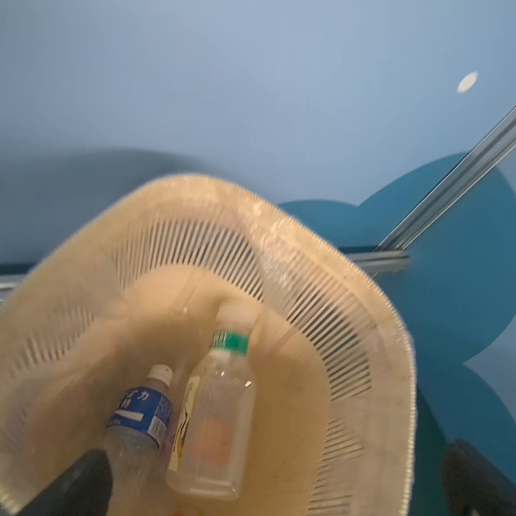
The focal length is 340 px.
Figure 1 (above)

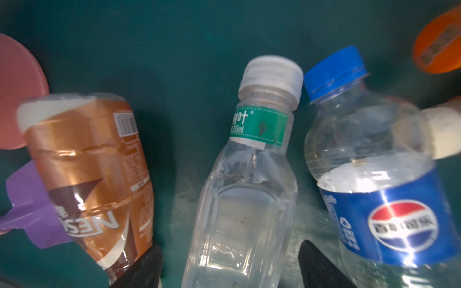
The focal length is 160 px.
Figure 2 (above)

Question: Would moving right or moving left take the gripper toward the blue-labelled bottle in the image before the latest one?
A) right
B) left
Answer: B

